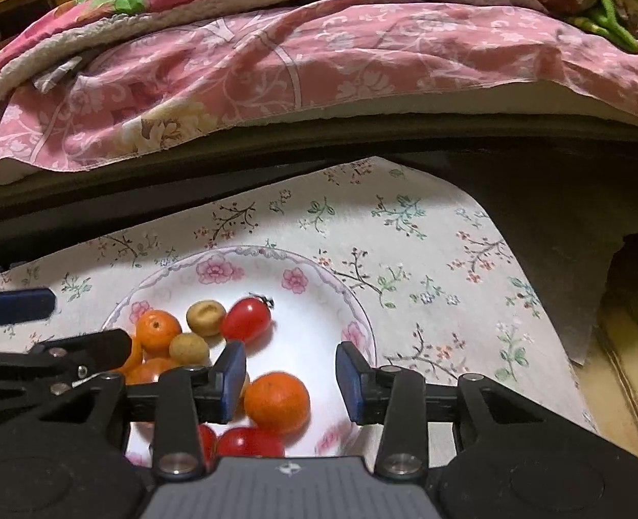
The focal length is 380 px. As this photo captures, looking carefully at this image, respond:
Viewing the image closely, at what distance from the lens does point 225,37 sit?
27.5cm

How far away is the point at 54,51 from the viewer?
0.243 metres

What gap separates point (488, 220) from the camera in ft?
1.024

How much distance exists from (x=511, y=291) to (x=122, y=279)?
322 millimetres

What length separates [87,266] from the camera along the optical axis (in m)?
0.320

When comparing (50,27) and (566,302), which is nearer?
(50,27)

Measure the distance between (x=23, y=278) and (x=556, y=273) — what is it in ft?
2.612

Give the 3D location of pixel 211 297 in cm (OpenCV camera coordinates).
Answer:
(-7.9, 2.8, 27.0)

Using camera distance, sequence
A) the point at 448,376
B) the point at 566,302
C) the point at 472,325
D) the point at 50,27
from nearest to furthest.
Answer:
1. the point at 448,376
2. the point at 472,325
3. the point at 50,27
4. the point at 566,302

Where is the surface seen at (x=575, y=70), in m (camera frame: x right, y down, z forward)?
(0.257, -0.183, 0.277)

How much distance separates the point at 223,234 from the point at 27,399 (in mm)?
258

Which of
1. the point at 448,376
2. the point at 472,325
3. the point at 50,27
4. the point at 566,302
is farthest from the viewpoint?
the point at 566,302

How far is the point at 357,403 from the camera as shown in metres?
0.099

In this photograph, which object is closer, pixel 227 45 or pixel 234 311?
pixel 234 311

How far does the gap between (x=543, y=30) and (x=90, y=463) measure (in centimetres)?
43.5

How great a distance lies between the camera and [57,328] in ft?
0.883

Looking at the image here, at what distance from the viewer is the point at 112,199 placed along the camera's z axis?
0.318m

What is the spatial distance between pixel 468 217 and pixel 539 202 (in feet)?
0.484

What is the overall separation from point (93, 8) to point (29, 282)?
283mm

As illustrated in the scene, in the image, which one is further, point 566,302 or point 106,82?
point 566,302

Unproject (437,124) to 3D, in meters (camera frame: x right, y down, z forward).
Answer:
(0.112, -0.125, 0.328)

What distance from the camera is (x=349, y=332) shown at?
0.717ft

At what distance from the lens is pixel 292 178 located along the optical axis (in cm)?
32.2
